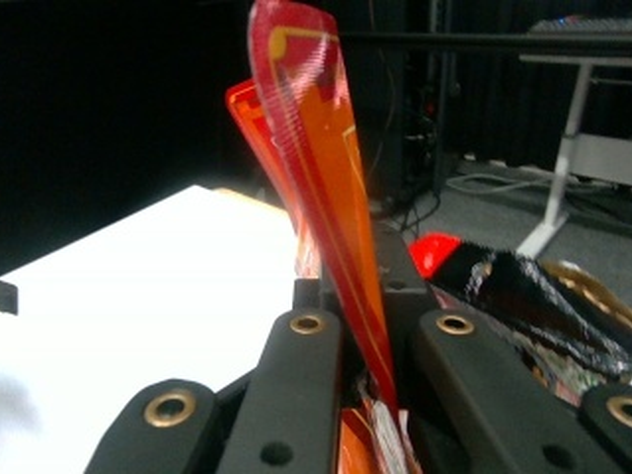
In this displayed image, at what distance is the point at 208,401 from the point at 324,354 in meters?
0.018

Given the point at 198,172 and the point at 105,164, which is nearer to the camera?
the point at 105,164

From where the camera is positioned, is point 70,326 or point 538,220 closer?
point 70,326

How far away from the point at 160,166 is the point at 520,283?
1.437 meters

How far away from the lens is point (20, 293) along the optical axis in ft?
1.867

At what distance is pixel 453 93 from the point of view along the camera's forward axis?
1.553 metres

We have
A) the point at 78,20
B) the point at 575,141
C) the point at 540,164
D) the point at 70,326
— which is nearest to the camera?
the point at 70,326

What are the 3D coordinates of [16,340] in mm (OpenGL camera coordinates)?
(-347, -120, -492)

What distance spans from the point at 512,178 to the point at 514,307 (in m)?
2.147

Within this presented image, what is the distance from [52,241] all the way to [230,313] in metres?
0.946

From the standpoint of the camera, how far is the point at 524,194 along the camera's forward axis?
1977 millimetres

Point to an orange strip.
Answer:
[330, 198]

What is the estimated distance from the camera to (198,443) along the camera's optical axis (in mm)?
51

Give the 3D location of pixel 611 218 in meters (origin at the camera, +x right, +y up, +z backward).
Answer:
(1.215, 0.077, -1.763)

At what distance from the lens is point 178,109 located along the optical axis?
1.468 metres

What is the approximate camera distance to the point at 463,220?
1.842 m

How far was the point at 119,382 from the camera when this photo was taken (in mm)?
431

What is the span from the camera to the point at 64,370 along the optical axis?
450mm
